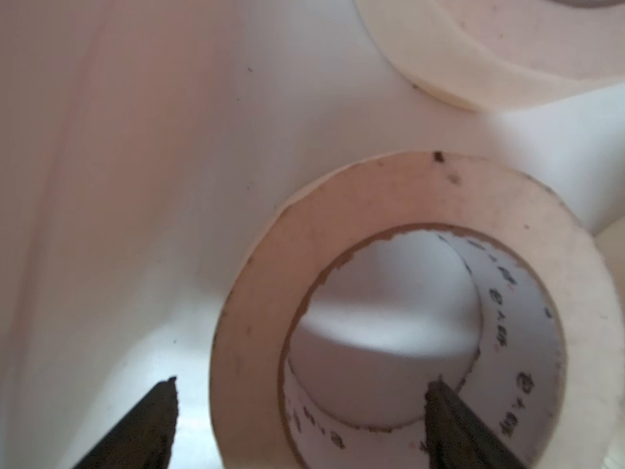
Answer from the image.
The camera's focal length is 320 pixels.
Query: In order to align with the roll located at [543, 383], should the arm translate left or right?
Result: With the gripper as reference, the roll located at [543, 383] sits to the right.
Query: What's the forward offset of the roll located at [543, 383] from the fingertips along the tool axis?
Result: The approach-axis offset between the TCP and the roll located at [543, 383] is 0.8 cm.
